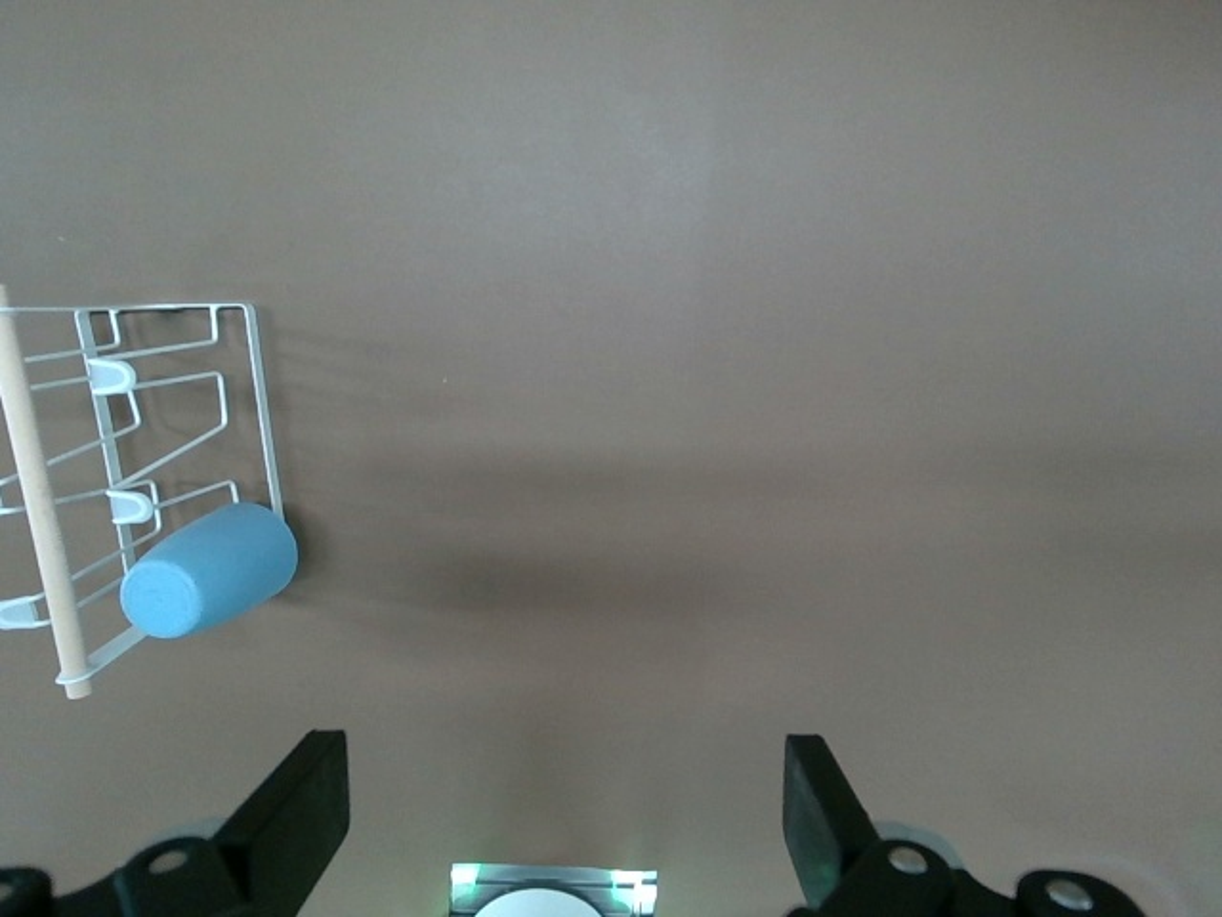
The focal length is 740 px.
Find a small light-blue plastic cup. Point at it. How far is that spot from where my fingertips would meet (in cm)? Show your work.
Where the fingertips would meet: at (570, 746), depth ≈ 16.4 cm
Small light-blue plastic cup: at (226, 562), depth ≈ 49.6 cm
Ahead = object depth − fingertip depth = 49.6 − 16.4 = 33.2 cm
Right of the fingertips ≈ -25.3 cm
Down from the fingertips ≈ 0.2 cm
Straight-line distance = √(ahead² + right² + down²) = √(33.2² + (-25.3)² + 0.2²) = 41.7 cm
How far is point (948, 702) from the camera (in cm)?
66.5
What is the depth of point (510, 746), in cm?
66.9
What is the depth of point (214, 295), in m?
0.571
